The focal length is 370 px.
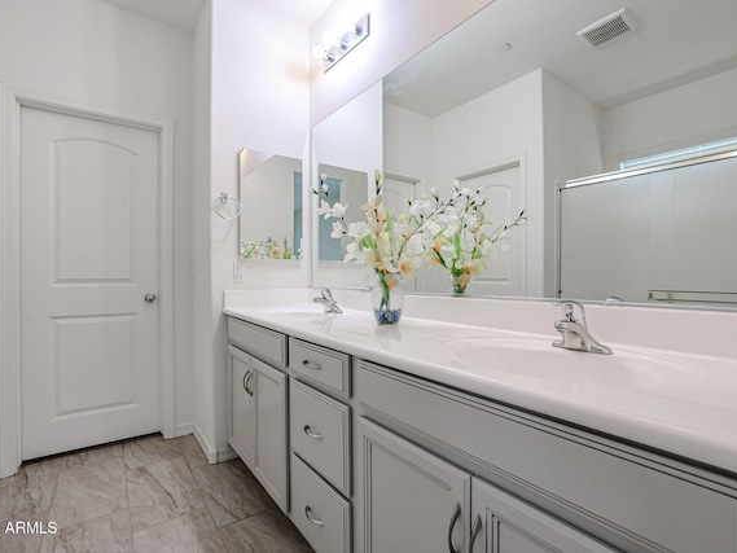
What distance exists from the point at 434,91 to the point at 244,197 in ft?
3.94

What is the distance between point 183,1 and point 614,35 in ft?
7.57

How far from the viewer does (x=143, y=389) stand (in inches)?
91.1

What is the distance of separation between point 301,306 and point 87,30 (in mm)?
1987

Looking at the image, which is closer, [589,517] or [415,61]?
[589,517]

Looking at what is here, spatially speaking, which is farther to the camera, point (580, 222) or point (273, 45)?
point (273, 45)

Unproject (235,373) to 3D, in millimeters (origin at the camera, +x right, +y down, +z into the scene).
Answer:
(-674, 494, 1881)

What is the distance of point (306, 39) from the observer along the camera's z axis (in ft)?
7.82

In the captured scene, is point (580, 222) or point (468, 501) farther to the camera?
point (580, 222)

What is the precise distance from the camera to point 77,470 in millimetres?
1934

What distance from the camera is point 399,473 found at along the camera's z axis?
83 centimetres

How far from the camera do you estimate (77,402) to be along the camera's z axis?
7.04ft

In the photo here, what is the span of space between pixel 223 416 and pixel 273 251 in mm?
958

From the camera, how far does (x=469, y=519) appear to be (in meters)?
0.67

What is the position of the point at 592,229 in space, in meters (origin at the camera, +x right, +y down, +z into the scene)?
(0.64, -0.13, 1.03)

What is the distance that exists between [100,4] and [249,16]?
2.83 ft

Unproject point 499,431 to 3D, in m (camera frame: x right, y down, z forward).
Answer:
(0.22, 0.26, 0.61)

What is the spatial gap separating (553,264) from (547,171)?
285 mm

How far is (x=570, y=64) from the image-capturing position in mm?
1049

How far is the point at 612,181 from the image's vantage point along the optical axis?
966 mm

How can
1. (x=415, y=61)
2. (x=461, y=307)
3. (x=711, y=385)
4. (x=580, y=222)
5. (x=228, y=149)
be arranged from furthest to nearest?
(x=228, y=149)
(x=415, y=61)
(x=461, y=307)
(x=580, y=222)
(x=711, y=385)

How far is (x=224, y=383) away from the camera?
6.68 ft

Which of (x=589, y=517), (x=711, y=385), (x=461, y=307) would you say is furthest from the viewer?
(x=461, y=307)
